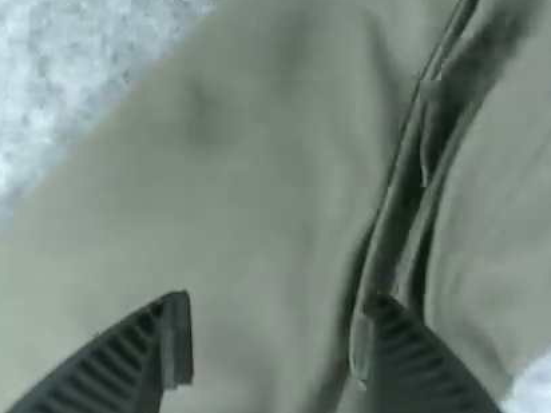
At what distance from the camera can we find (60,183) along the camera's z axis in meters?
0.17

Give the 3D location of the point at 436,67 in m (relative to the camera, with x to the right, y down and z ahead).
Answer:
(0.039, -0.034, 0.152)

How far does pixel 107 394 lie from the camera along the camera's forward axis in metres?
0.10

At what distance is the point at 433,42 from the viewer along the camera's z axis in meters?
0.15

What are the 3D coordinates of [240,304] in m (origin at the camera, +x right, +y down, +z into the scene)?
(-0.011, 0.030, 0.183)

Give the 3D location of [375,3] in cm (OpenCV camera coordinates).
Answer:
(2.5, -5.1, 15.4)

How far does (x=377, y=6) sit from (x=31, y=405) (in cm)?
12.0

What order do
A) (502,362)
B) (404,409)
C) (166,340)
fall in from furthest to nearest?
1. (502,362)
2. (166,340)
3. (404,409)

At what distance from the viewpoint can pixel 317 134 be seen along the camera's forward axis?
0.17 meters

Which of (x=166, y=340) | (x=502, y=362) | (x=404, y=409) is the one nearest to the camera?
(x=404, y=409)

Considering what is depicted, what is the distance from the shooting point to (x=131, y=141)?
16.7 centimetres

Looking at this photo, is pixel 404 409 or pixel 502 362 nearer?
pixel 404 409

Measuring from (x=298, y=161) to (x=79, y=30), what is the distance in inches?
2.71

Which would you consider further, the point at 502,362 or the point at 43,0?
the point at 502,362

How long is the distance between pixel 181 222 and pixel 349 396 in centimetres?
7.6

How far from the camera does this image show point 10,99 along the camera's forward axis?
16.1cm

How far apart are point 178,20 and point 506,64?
82mm

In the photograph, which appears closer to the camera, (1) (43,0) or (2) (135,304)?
(1) (43,0)

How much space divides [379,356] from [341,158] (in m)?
0.07

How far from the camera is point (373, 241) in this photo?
0.17 m

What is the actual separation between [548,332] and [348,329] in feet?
0.18

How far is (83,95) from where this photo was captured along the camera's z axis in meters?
0.16

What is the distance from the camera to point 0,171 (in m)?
0.17
